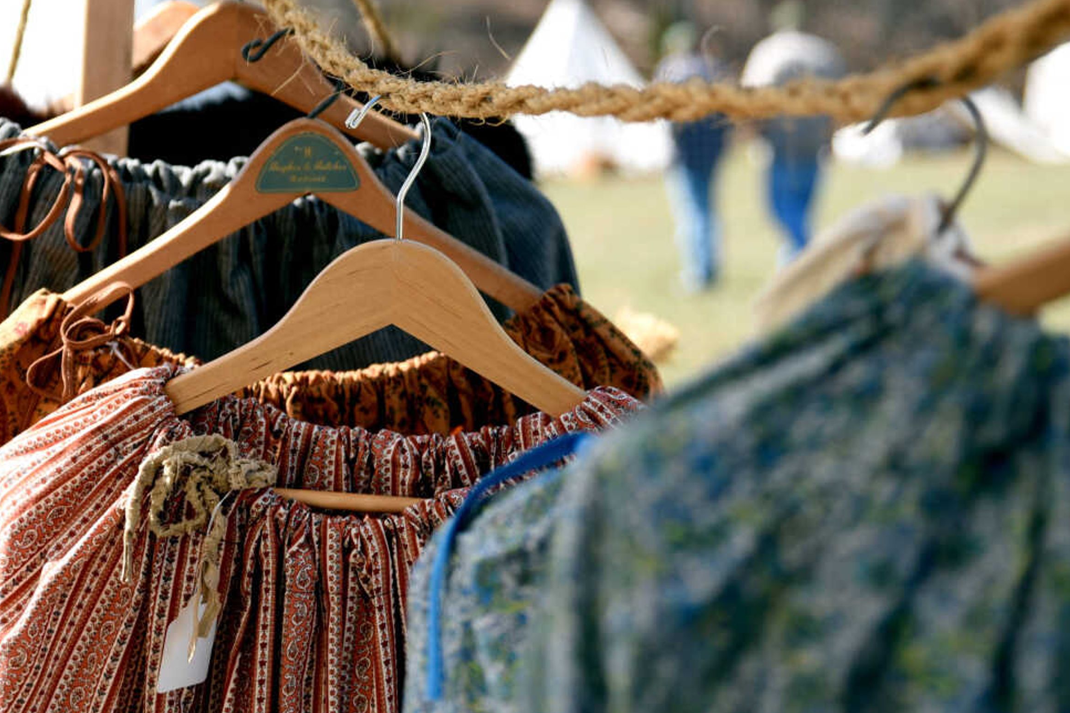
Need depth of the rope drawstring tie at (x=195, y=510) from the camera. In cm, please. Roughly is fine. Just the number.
170

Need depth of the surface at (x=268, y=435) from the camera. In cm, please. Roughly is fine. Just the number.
181

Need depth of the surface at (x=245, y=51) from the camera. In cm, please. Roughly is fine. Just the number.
196

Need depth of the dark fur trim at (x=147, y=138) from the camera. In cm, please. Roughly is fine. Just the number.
234

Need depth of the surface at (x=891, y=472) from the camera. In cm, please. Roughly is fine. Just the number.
125

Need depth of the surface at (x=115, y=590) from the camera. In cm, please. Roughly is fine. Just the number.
170

